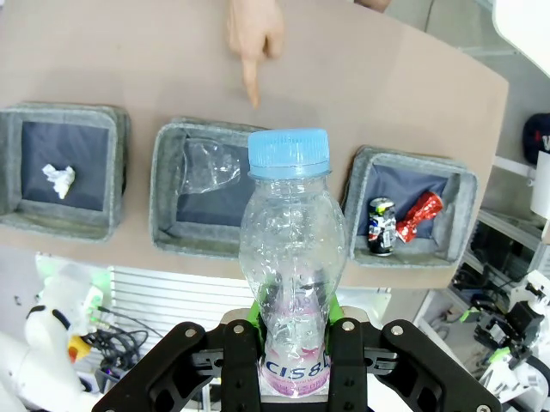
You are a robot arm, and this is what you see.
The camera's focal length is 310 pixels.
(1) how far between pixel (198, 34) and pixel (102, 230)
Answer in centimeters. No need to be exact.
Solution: roughly 39 cm
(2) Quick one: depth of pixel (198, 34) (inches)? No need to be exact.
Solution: roughly 19 in
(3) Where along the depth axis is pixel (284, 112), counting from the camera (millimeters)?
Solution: roughly 547 mm
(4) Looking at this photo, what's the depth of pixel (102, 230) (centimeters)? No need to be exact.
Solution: roughly 52 cm
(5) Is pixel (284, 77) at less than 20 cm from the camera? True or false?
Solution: false
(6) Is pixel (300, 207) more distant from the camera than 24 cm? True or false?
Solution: false
